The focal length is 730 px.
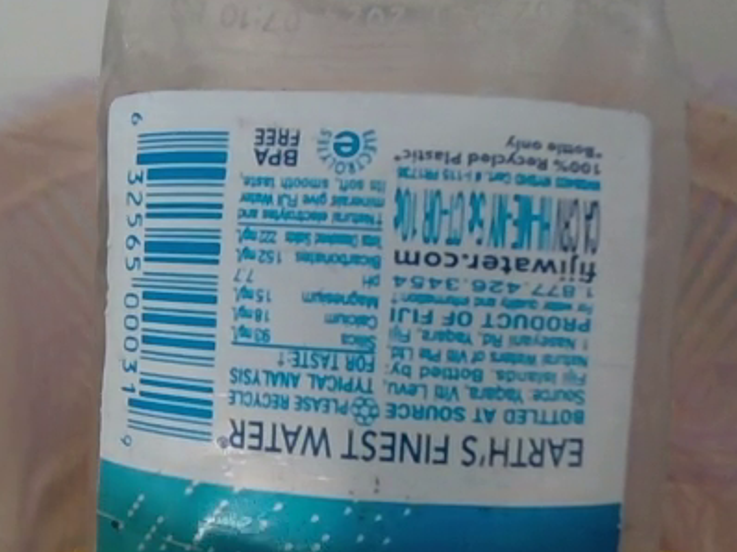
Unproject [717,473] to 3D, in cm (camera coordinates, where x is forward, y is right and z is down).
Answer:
(22.0, 10.6, 6.0)

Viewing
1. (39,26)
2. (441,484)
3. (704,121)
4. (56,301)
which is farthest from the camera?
(39,26)

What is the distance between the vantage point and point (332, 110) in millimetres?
53

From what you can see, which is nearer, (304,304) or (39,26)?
(304,304)

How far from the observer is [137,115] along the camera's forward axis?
55 millimetres

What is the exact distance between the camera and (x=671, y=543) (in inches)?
10.08

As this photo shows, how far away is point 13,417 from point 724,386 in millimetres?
206

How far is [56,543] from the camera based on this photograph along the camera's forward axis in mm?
237

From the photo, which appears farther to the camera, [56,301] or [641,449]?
[56,301]

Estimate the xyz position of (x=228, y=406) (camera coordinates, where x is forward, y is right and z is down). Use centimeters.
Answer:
(5.2, -1.0, 0.9)

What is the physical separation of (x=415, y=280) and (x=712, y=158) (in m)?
0.15

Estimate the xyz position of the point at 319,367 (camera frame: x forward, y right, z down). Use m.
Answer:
(0.052, -0.003, 0.007)

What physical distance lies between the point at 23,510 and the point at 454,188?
0.693 feet

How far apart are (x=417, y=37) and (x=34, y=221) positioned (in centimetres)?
16.6

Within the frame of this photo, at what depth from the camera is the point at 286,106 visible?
5.3 centimetres

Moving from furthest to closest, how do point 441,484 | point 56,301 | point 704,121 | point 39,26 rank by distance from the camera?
point 39,26
point 56,301
point 704,121
point 441,484

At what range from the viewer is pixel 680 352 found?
0.22 metres

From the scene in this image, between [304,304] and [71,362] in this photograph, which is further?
[71,362]

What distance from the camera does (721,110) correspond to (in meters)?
0.17

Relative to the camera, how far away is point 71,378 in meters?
0.23

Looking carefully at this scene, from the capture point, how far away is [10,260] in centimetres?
19.2
